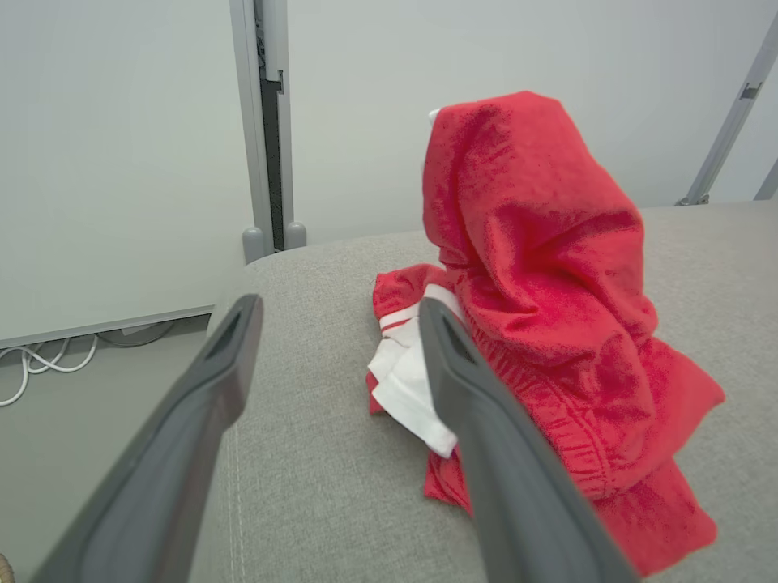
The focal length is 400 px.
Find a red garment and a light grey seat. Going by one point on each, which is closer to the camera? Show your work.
Red garment: pixel (532, 221), depth: about 16.8 cm
Light grey seat: pixel (319, 511), depth: about 22.0 cm
Compare the depths: 16.8 < 22.0
Answer: red garment
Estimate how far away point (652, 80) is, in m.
0.80
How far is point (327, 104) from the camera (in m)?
0.65
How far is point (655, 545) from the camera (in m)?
0.15
